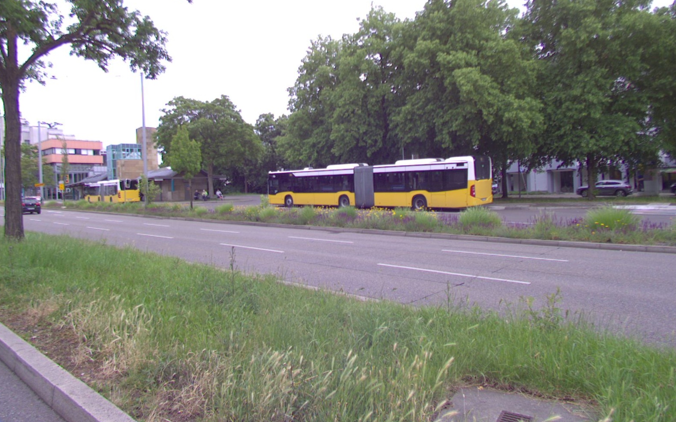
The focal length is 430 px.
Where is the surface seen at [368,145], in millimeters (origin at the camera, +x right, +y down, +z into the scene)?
(2218, -4709, 31820)

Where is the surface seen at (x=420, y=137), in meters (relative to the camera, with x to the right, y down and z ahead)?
(5.81, -5.10, 30.71)

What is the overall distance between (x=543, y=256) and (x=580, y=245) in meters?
2.59

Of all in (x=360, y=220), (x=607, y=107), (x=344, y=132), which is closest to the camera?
(x=360, y=220)

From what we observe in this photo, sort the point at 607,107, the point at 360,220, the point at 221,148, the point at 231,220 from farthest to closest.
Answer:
the point at 221,148 > the point at 607,107 > the point at 231,220 > the point at 360,220

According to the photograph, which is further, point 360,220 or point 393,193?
point 393,193

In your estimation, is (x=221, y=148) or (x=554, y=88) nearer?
(x=554, y=88)

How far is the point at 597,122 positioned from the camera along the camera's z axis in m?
26.2

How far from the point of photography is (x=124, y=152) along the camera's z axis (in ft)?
227

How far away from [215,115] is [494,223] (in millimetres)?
41855

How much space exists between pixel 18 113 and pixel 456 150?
2562cm

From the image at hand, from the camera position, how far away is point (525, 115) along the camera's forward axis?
24.2 meters

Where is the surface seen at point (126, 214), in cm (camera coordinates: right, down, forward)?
(-1655, 26, 3286)

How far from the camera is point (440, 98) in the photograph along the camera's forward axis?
2778 cm

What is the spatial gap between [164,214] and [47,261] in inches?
881

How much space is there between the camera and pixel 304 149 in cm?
3665

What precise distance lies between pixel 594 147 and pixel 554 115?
2.94 meters

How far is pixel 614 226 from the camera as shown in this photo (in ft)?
41.5

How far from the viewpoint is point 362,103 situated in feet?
107

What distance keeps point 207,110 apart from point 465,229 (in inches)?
1596

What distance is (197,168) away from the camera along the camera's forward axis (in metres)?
28.0

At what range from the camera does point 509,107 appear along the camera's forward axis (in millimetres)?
24142
